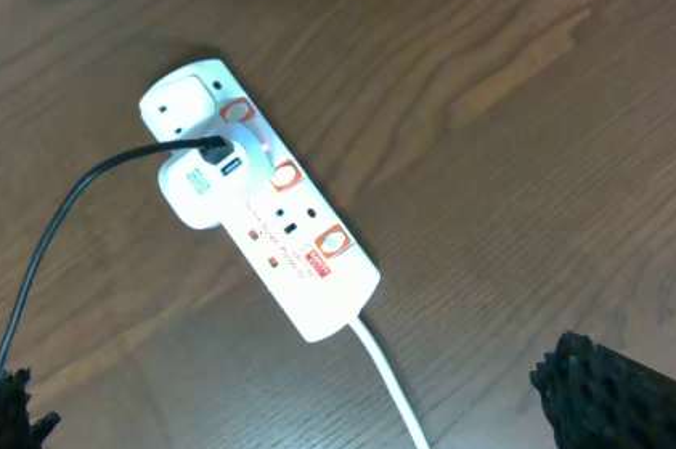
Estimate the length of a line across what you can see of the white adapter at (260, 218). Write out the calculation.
Physical size ≈ 20.8 cm
Edges: (157, 82), (342, 326)
Size in pixels = sqrt((342 - 157)^2 + (326 - 82)^2) = 306 px
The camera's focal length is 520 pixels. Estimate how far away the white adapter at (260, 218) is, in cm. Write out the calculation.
Depth = focal length * physical size / size in pixels = 520 * 20.8 / 306 = 35.3 cm
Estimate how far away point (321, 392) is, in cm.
36.1
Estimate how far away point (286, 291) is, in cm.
34.5
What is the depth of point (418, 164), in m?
0.365
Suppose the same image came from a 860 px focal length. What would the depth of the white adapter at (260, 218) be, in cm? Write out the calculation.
Depth = focal length * physical size / size in pixels = 860 * 20.8 / 306 = 58.5 cm
